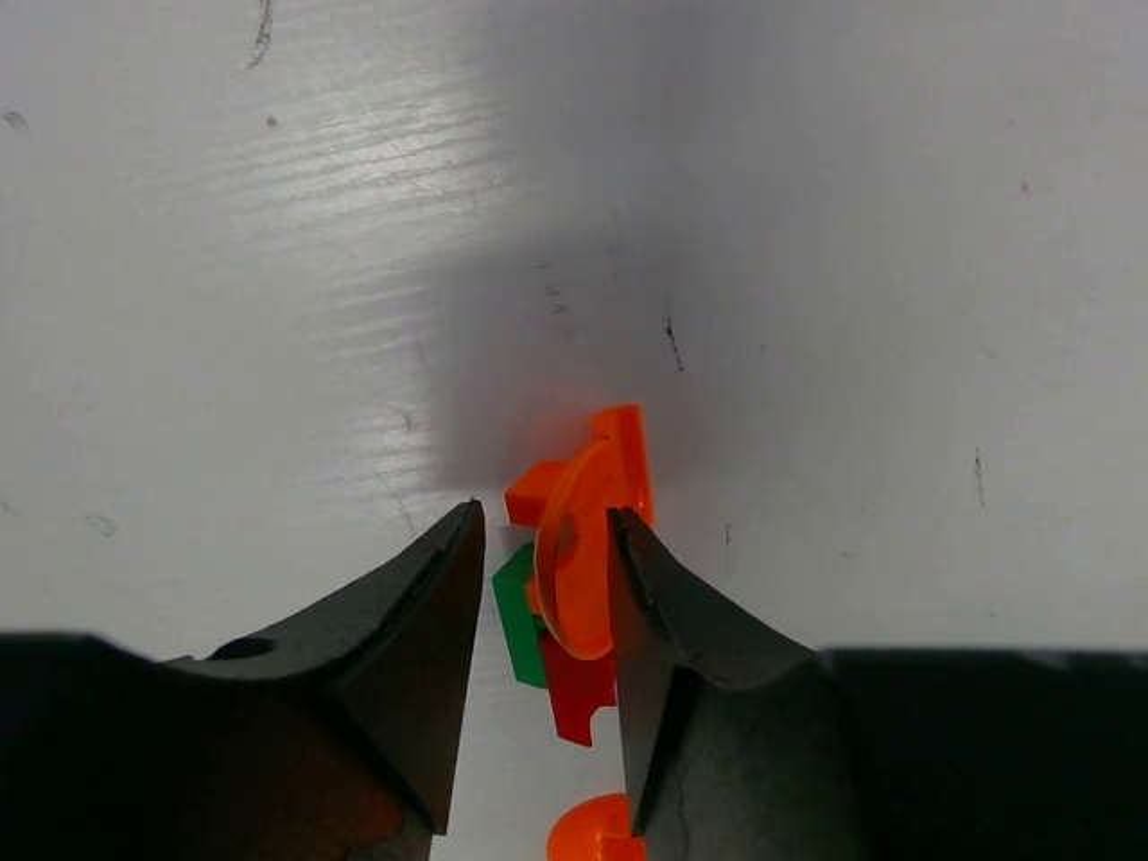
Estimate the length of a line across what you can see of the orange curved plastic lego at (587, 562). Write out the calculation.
Physical size ≈ 4.5 cm
Opposite edges: (573, 460), (601, 655)
Size in the image = √((601 − 573)² + (655 − 460)²) = 197 px
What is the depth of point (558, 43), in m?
0.132
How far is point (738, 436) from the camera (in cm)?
16.6
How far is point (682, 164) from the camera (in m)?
0.142
